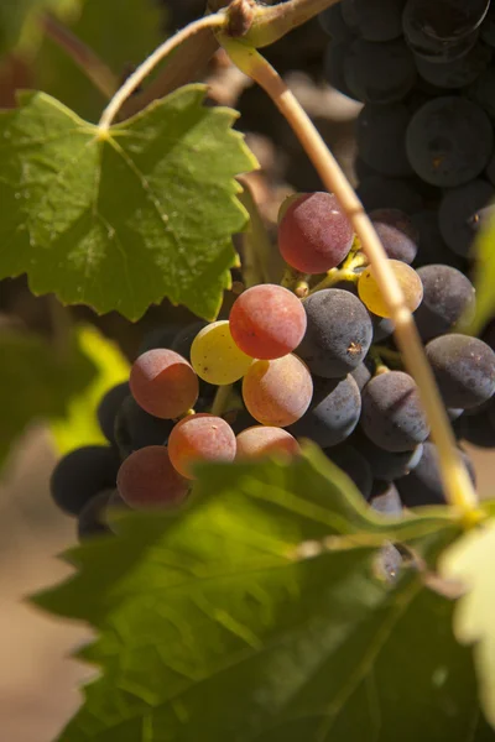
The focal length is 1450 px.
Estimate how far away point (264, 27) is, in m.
0.28
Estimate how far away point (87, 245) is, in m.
0.29
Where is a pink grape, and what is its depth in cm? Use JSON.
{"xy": [314, 233], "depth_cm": 27.5}
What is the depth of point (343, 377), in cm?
28.5
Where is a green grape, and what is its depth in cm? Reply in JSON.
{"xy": [218, 355], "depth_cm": 27.6}
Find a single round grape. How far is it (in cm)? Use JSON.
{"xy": [334, 333], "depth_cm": 27.4}
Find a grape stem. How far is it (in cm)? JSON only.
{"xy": [379, 265], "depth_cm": 25.4}
